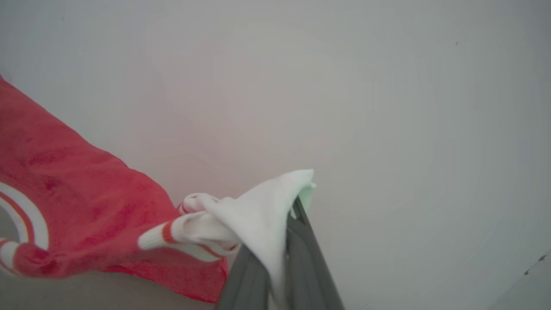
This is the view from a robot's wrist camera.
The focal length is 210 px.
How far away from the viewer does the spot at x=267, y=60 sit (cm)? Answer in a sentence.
From where the picture was taken, the spot at x=267, y=60 is about 30.6 centimeters away.

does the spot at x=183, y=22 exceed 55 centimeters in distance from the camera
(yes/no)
No.

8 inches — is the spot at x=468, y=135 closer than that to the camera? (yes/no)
No.

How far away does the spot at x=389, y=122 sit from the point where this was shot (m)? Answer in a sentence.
From the viewpoint of this photo, the spot at x=389, y=122 is 0.270 meters away.

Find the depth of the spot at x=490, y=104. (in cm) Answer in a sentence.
In camera coordinates, the spot at x=490, y=104 has a depth of 26.9 centimeters.

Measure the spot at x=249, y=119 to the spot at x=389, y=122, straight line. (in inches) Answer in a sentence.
Taking depth into account, the spot at x=249, y=119 and the spot at x=389, y=122 are 7.1 inches apart.

